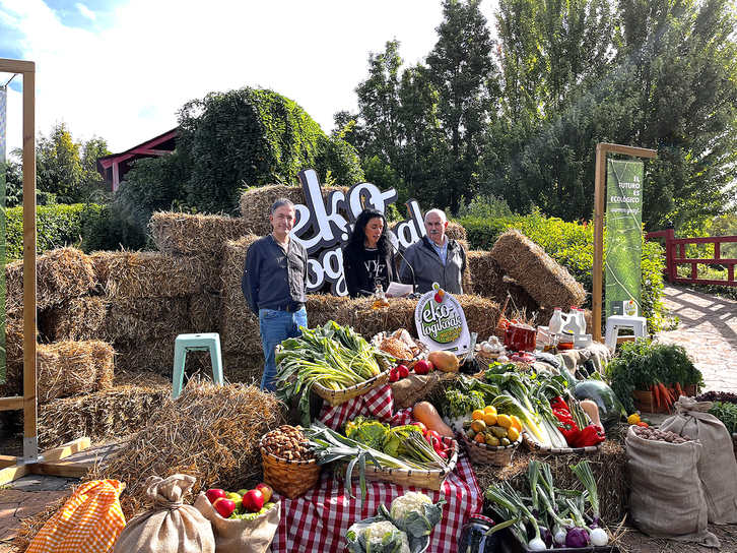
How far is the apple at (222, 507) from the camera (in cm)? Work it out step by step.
Opposite edges: (216, 499), (232, 513)
Actual size ≈ 10.0 cm
Size in the image = √((232 − 216)² + (513 − 499)²) = 21 px
Focal length ≈ 490 px
Distance = focal length × actual size / size in the image = 490 × 10.0 / 21 = 233.3 cm
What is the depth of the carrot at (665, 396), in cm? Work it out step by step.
Opposite edges: (661, 383), (669, 413)
Actual size ≈ 31.4 cm
Size in the image = √((669 − 661)² + (413 − 383)²) = 31 px
Distance = focal length × actual size / size in the image = 490 × 31.4 / 31 = 496.3 cm
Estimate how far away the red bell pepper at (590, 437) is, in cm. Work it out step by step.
Opposite edges: (572, 446), (601, 428)
Actual size ≈ 24.3 cm
Size in the image = √((601 − 572)² + (446 − 428)²) = 34 px
Distance = focal length × actual size / size in the image = 490 × 24.3 / 34 = 350.2 cm
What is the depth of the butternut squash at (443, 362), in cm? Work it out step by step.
Opposite edges: (428, 359), (458, 359)
Actual size ≈ 23.0 cm
Size in the image = 458 − 428 = 30 px
Distance = focal length × actual size / size in the image = 490 × 23.0 / 30 = 375.7 cm
